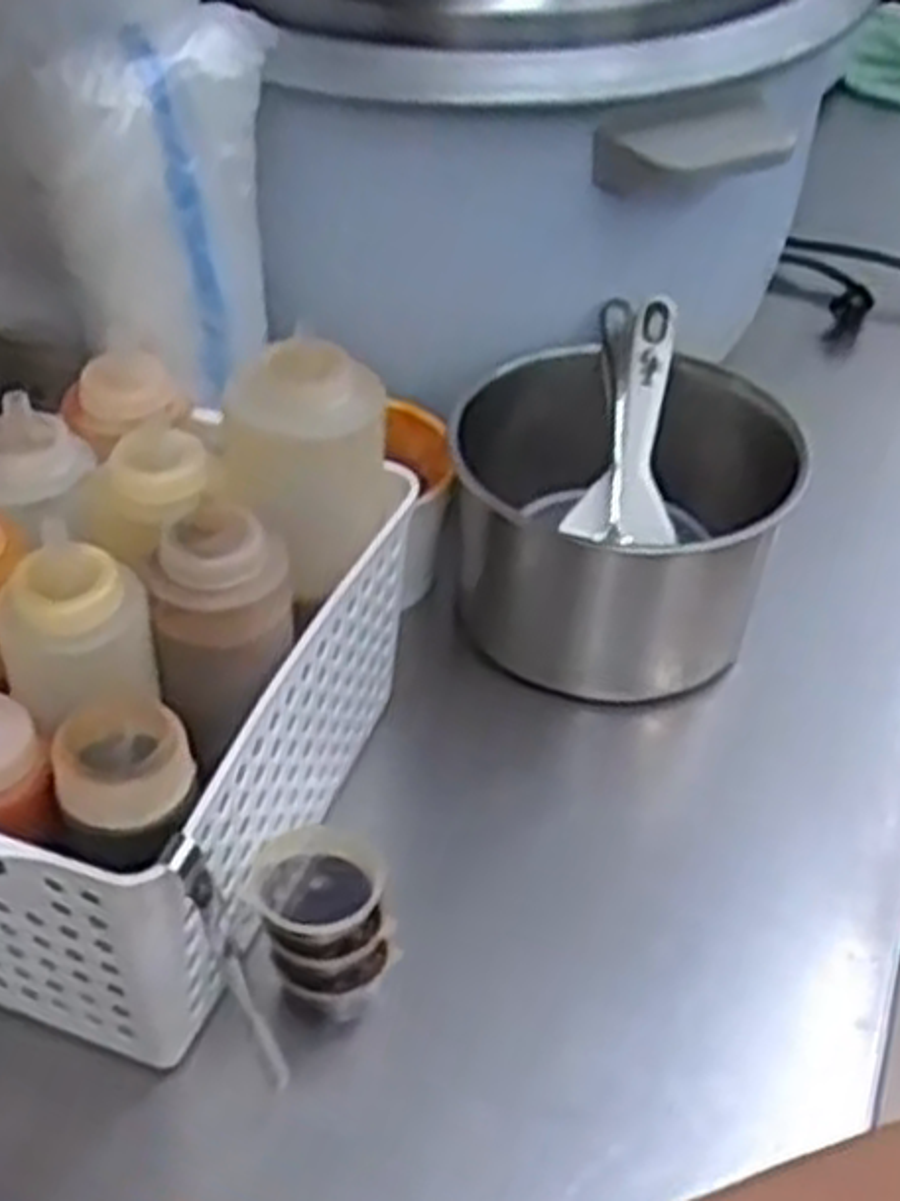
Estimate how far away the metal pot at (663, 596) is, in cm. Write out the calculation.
Edges: (588, 346), (591, 703)
Physical size ≈ 18.7 cm
Size in the image = sqrt((591 - 588)^2 + (703 - 346)^2) = 357 px
Focal length ≈ 1440 px
Depth = focal length * physical size / size in the image = 1440 * 18.7 / 357 = 75.4 cm
